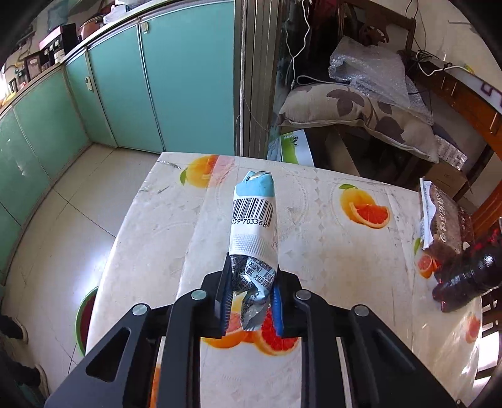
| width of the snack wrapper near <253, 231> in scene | 23 millimeters |
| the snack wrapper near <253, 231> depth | 90 millimeters |
